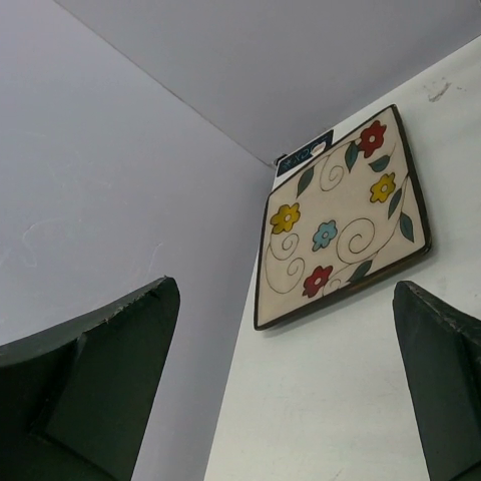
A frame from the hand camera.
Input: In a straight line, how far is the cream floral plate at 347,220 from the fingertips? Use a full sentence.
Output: The cream floral plate at 347,220 lies roughly 268mm from the fingertips.
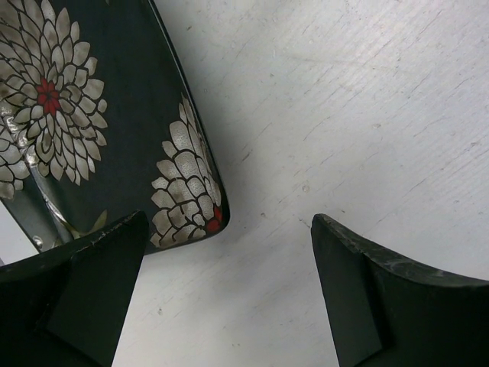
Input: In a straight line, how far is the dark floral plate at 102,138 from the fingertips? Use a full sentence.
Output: The dark floral plate at 102,138 lies roughly 120mm from the fingertips.
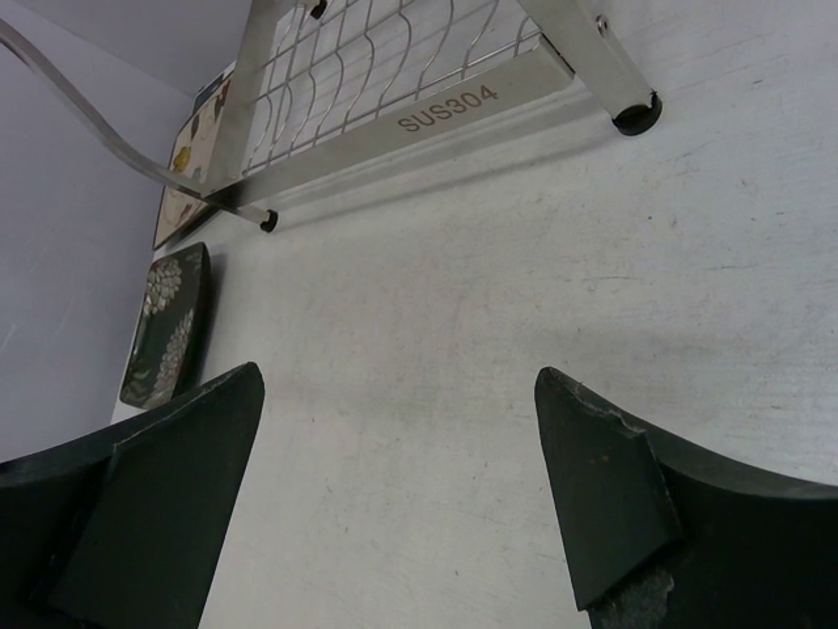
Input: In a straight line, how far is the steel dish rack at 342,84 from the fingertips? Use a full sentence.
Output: The steel dish rack at 342,84 lies roughly 429mm from the fingertips.
